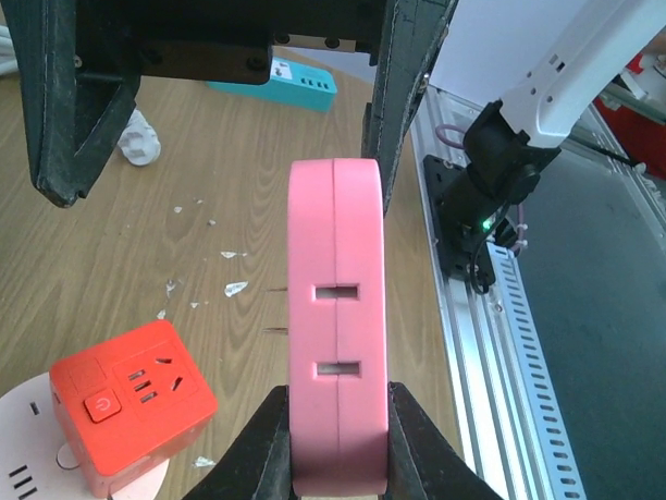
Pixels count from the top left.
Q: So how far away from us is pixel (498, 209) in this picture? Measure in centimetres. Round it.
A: 51 centimetres.
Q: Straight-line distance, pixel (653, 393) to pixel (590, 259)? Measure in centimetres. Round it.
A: 20 centimetres.
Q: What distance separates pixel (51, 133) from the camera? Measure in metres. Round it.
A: 0.11 metres.
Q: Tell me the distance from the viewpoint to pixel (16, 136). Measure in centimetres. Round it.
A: 36 centimetres.
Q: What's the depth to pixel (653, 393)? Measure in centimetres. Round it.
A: 50 centimetres.
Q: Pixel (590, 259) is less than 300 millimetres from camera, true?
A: Nope.
